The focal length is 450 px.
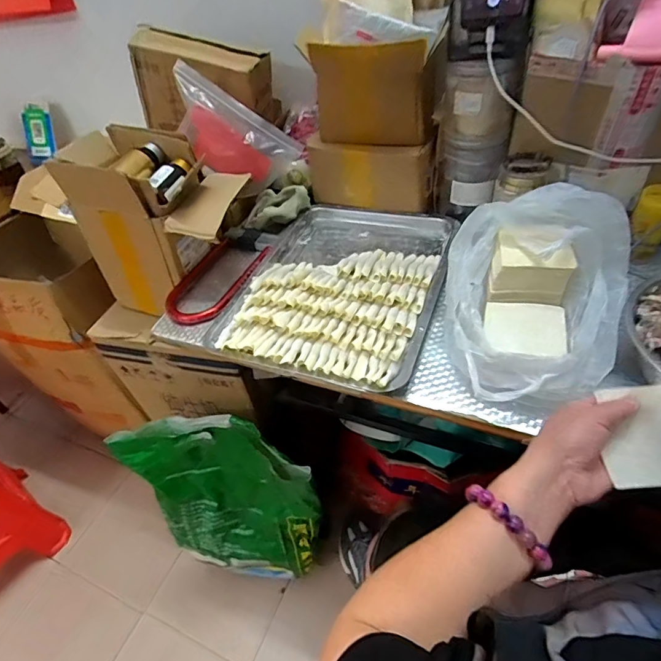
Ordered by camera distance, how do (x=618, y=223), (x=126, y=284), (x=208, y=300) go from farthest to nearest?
(x=126, y=284) → (x=208, y=300) → (x=618, y=223)

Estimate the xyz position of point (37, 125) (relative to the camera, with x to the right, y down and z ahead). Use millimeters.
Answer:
(-862, -604, 1314)

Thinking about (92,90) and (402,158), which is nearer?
(402,158)

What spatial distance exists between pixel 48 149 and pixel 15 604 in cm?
124.5

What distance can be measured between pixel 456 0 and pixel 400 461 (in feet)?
2.289

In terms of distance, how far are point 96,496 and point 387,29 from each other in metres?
1.371

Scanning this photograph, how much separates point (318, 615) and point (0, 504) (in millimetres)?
807

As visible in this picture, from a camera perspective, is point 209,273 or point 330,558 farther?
point 330,558

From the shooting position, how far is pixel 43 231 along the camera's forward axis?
3.868ft

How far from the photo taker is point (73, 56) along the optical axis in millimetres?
1172

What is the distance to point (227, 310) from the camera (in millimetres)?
678

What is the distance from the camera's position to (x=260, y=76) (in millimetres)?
838

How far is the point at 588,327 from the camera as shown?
0.522m

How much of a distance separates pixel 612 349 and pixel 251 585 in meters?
0.986

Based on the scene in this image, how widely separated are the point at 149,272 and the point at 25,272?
2.176ft

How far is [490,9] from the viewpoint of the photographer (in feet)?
1.955

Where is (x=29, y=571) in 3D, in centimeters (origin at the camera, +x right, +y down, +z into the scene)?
(-80.0, 63.9, 118.1)

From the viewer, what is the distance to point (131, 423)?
3.655 ft

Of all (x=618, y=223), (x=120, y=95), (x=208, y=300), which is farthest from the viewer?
(x=120, y=95)

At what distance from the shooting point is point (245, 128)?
770mm

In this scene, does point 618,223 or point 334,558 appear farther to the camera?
point 334,558

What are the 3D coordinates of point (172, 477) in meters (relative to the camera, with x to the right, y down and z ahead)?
(-0.289, 0.269, 0.822)

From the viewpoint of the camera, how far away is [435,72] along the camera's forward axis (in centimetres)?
71.7
